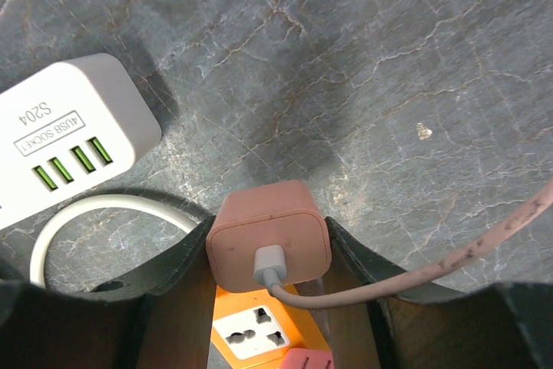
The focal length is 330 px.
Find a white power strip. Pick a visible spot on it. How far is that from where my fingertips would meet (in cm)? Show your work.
Where the fingertips would meet: at (270, 223), depth ≈ 15.0 cm
White power strip: at (64, 131), depth ≈ 13.6 cm
Ahead = object depth − fingertip depth = 13.6 − 15.0 = -1.4 cm
Right of the fingertips ≈ -8.5 cm
Down from the fingertips ≈ -3.9 cm
Distance = √(ahead² + right² + down²) = √((-1.4)² + (-8.5)² + (-3.9)²) = 9.5 cm
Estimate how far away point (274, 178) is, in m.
0.176
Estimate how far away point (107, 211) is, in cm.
18.8
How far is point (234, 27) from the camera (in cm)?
14.4
